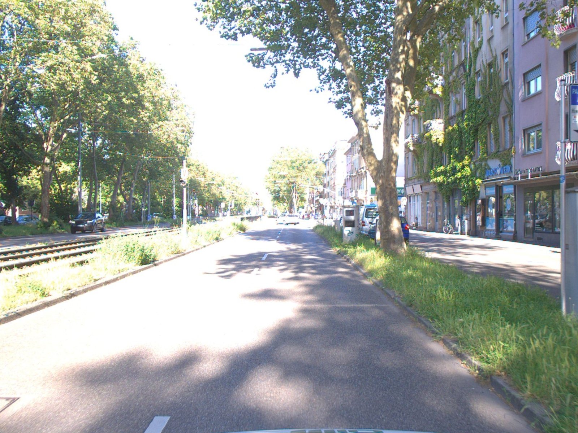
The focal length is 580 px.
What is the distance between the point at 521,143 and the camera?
31.0m

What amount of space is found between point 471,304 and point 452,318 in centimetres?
52

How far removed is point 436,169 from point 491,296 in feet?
135

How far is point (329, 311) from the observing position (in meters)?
9.51

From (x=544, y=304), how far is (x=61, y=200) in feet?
196

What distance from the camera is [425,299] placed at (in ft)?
28.3

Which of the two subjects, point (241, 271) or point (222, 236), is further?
point (222, 236)

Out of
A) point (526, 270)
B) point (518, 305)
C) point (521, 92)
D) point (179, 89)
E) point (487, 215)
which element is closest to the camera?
point (518, 305)

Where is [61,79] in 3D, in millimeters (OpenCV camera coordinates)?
(-13970, -8013, 36243)

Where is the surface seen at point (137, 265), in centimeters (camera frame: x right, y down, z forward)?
(-390, 120, 1513)

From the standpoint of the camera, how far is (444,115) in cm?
4715

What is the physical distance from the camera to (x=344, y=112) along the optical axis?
21.9 meters

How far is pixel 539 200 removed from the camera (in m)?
31.5

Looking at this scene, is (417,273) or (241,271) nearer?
(417,273)

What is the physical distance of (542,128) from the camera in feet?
92.7

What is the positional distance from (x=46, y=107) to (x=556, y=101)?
44.3m

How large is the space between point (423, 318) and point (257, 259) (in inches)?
466

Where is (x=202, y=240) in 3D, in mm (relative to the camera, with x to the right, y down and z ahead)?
(-4155, 1088, 28052)

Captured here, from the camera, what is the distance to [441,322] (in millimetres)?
7076

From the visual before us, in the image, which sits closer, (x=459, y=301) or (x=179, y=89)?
(x=459, y=301)

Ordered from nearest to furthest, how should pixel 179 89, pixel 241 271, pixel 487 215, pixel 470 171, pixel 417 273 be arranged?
pixel 417 273
pixel 241 271
pixel 487 215
pixel 470 171
pixel 179 89

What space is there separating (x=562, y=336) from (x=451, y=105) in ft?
135

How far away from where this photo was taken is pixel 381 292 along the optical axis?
11776 millimetres
